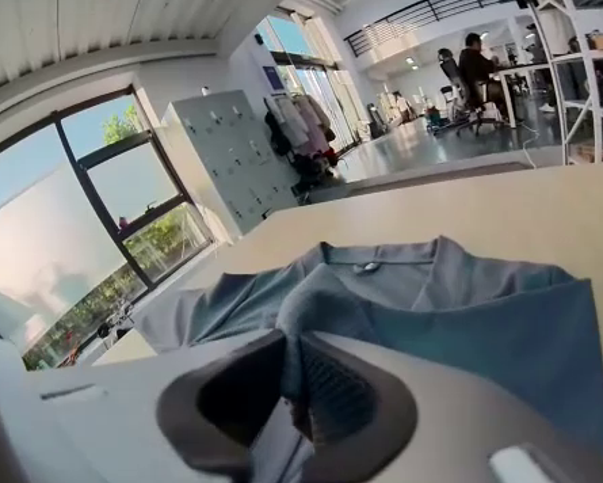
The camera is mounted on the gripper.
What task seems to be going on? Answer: Handling or folding a shirt
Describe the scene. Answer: A gripper is over a blue-grey garment spread on a pale wooden table in a bright room. Large windows and a bank of lockers stand on the left, with clothes hanging beside the lockers. In the background, a person in dark clothing sits at a desk.
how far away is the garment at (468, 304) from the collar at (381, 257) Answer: approximately 139 millimetres
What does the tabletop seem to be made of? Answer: It seems to be made of light-coloured wood.
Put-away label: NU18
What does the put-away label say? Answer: The put-away label says NU18.
